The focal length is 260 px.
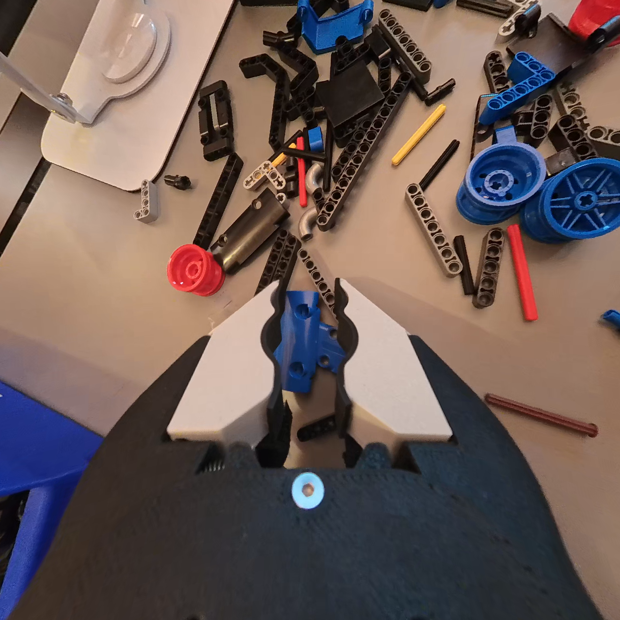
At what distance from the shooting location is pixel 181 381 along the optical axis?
0.250ft

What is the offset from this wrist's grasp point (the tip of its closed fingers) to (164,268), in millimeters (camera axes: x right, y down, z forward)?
(-110, -16, 44)

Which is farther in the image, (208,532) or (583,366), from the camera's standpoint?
(583,366)

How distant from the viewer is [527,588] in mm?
38

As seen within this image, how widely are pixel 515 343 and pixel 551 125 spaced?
112 millimetres

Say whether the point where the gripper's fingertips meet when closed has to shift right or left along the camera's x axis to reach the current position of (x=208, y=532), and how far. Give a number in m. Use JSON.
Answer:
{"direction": "left", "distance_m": 0.017}

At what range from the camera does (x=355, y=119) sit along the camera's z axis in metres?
0.15

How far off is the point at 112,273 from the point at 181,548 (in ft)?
0.75

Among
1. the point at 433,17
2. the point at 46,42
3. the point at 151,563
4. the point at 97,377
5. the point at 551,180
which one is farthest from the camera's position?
the point at 46,42

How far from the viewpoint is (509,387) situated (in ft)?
0.41

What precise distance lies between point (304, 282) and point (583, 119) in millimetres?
159

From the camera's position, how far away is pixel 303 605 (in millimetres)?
37

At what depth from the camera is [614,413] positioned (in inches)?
4.39

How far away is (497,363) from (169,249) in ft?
0.73

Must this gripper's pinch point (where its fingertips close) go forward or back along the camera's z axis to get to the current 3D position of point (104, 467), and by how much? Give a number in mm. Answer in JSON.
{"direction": "back", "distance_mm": 95}

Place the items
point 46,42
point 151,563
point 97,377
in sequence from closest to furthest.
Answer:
point 151,563 < point 97,377 < point 46,42

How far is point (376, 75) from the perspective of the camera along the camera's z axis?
163 mm

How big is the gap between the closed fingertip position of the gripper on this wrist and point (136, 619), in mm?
132

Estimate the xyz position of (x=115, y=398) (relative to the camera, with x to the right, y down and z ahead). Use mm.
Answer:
(-145, 66, 194)

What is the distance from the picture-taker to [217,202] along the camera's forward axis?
0.585ft

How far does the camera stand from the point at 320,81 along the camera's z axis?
0.576 ft

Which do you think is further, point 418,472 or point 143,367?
point 143,367

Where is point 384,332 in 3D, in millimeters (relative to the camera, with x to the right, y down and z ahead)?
(27, 8, 95)

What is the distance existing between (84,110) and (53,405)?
259mm

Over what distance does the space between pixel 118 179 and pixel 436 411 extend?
0.916ft

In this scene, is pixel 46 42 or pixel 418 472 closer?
pixel 418 472

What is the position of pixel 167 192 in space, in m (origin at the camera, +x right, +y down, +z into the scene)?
(-0.112, -0.092, 0.205)
